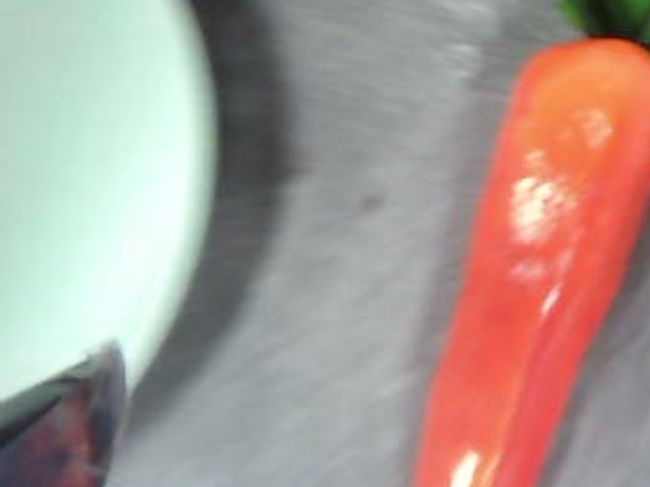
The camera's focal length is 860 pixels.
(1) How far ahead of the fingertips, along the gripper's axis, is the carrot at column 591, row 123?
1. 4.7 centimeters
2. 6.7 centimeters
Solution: 2.
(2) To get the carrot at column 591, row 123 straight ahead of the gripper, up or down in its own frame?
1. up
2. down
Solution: 1.
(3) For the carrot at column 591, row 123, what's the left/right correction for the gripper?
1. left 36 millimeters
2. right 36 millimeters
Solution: 2.
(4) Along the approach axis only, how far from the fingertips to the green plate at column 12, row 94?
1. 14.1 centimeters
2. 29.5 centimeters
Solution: 1.
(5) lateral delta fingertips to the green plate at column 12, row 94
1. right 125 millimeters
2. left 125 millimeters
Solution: 2.
